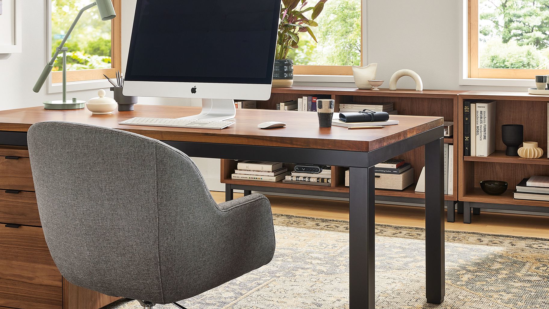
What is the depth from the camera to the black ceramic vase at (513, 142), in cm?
461.7
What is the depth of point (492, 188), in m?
4.625
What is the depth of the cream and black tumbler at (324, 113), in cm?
268.2
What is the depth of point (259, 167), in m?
5.086
